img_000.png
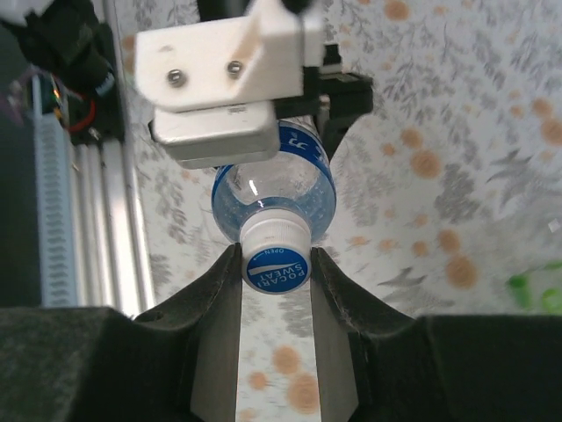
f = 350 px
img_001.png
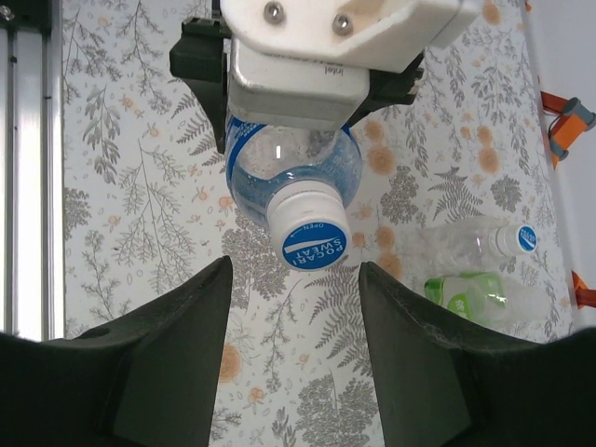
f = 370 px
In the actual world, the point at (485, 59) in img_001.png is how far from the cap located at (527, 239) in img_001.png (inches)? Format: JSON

{"result_in": 15.2}

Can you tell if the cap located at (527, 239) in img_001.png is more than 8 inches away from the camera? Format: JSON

{"result": true}

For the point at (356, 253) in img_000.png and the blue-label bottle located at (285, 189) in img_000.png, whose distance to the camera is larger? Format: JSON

{"result": "point at (356, 253) in img_000.png"}

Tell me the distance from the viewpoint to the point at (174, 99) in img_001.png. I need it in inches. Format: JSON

{"result_in": 16.6}

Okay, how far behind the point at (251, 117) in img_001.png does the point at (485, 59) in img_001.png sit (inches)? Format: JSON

{"result_in": 18.8}

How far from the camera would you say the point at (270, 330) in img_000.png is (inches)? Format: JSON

{"result_in": 3.1}

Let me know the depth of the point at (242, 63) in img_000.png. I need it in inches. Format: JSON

{"result_in": 4.4}

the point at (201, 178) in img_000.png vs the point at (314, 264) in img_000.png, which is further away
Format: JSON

{"result": "point at (201, 178) in img_000.png"}

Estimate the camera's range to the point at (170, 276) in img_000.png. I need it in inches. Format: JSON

{"result_in": 16.6}

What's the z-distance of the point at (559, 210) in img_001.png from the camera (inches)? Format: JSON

{"result_in": 24.2}

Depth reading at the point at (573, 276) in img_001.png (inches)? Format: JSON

{"result_in": 24.1}

